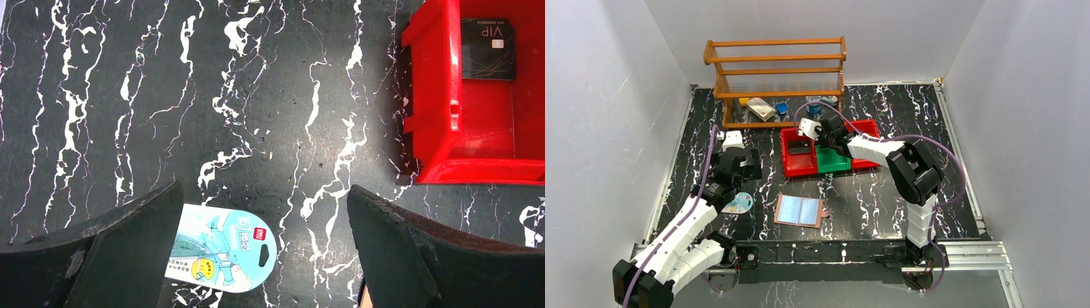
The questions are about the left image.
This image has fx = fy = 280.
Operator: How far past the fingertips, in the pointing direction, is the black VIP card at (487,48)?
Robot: 17.4 cm
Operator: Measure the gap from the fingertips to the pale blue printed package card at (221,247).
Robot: 15.0 cm
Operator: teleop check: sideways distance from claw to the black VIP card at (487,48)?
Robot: 22.0 cm to the right
